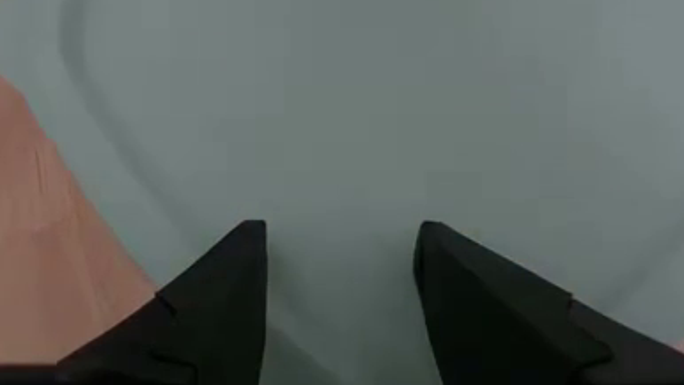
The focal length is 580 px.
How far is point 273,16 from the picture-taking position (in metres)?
0.161

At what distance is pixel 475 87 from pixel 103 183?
98 mm

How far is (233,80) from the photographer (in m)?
0.153

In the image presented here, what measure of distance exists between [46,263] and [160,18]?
0.280ft

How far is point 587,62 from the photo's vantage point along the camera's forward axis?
0.151m

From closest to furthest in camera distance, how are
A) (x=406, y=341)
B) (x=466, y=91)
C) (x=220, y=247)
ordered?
(x=220, y=247)
(x=406, y=341)
(x=466, y=91)

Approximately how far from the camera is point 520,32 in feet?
0.507

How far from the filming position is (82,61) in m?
0.156

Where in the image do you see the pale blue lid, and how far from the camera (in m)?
(427, 96), 0.150 m

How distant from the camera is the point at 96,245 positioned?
178 mm

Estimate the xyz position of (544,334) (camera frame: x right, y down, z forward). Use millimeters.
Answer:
(23, 16, 69)

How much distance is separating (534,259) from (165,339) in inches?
3.68

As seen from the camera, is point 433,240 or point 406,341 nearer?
point 433,240

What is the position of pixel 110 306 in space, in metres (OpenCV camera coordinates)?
(-0.071, 0.035, 0.172)

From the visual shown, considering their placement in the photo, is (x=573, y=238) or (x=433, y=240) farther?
(x=573, y=238)

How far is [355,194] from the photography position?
0.141 m

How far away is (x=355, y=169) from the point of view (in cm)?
14.3

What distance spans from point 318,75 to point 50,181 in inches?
3.97
